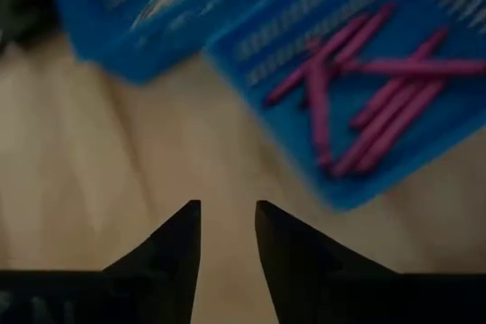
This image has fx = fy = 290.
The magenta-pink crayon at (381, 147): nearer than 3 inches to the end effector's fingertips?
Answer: No.
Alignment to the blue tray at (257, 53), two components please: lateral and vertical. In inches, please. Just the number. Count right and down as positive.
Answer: 0.9, -2.3
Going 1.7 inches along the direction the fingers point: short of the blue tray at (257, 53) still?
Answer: Yes.
